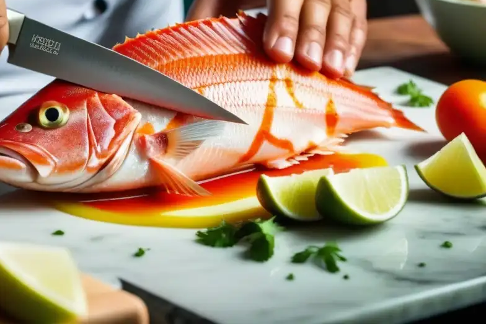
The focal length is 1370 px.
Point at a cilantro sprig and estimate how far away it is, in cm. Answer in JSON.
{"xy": [244, 234], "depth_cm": 83.0}
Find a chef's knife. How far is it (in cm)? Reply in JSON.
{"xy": [100, 68], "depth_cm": 90.0}
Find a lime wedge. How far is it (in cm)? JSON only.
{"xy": [362, 195], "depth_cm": 85.3}
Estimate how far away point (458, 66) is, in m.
1.23
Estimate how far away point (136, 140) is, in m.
0.90
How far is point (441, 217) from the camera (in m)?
0.87
